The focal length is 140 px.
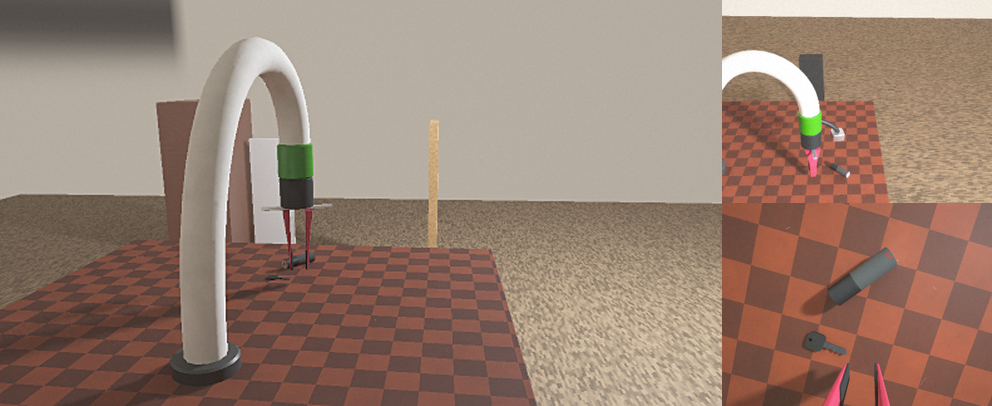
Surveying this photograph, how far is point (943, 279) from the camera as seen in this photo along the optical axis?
0.468 ft

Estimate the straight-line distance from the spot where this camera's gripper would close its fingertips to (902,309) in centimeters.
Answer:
7.5

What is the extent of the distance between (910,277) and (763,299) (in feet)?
0.53

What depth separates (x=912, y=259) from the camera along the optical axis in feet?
0.47

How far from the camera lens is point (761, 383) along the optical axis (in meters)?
0.18

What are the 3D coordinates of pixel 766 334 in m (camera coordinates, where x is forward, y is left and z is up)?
(0.172, 0.100, -0.034)

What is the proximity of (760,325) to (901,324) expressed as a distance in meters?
0.16

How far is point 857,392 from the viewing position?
6.62 inches

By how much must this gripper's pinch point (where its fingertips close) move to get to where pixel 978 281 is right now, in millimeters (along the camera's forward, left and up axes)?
(-1, -125, 89)

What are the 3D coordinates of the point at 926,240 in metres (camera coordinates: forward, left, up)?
(0.141, -0.072, 0.066)

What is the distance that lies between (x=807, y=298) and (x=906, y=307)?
109 mm

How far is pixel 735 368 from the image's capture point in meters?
0.18

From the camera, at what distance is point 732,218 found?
0.16m

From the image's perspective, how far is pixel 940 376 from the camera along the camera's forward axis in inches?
6.10

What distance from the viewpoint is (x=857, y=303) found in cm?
15.6

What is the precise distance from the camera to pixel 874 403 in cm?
16.7

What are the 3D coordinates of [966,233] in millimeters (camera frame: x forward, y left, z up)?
(135, -113, 73)

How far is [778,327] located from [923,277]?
168 millimetres

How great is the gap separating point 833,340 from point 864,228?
0.12 meters

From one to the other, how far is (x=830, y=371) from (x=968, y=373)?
0.16m
